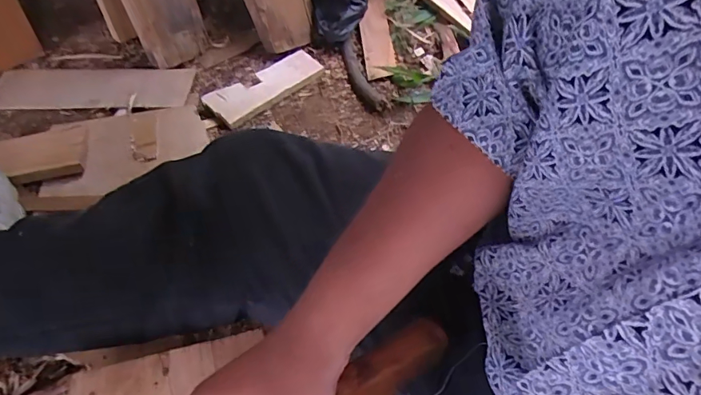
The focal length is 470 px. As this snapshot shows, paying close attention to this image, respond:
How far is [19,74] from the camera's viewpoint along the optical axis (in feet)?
3.211

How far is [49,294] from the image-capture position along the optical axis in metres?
0.541

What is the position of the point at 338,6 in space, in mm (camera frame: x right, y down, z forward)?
(-24, -374, 925)

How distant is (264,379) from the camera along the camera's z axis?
25.5 cm

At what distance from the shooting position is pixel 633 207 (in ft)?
0.818

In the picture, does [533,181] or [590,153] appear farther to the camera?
[533,181]

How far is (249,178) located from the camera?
1.517 feet

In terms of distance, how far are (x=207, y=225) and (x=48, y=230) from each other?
248 millimetres

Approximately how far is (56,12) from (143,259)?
1019mm

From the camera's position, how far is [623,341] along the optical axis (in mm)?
219

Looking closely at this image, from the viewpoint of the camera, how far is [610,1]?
211 millimetres

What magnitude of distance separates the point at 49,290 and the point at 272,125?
1.496ft

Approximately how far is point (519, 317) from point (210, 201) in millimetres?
318

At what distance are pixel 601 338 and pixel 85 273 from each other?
53.4 cm

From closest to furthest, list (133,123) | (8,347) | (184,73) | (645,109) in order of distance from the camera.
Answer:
(645,109) < (8,347) < (133,123) < (184,73)

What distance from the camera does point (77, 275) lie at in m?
0.547

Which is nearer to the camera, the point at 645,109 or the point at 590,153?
the point at 645,109

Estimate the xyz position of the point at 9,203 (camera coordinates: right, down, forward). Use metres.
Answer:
(-0.511, 0.009, 0.706)

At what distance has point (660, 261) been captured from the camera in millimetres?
215

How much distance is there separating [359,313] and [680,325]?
6.26 inches

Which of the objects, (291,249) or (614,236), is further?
(291,249)

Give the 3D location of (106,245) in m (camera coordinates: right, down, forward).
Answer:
(-0.283, 0.055, 0.548)

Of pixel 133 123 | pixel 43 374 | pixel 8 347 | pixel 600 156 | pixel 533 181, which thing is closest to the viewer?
pixel 600 156
